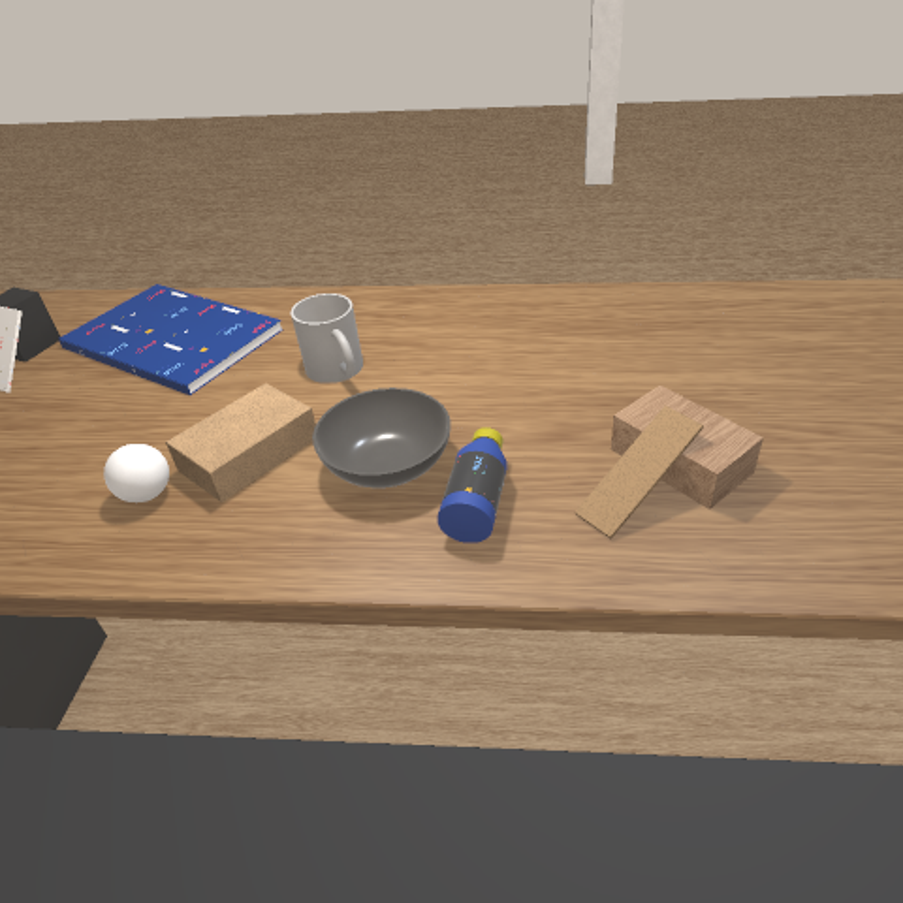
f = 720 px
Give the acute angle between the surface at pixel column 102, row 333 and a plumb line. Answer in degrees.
90
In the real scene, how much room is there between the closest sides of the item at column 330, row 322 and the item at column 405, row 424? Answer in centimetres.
6.0
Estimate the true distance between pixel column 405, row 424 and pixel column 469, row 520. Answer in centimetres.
17.3
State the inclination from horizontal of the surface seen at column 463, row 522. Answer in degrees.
90
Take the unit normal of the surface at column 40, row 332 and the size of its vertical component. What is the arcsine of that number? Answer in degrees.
0
